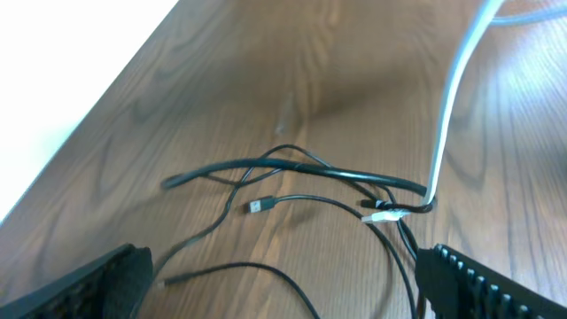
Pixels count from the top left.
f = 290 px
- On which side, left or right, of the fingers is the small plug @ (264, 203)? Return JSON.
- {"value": "left"}
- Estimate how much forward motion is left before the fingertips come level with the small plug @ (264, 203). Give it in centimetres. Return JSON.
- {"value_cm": 21.9}
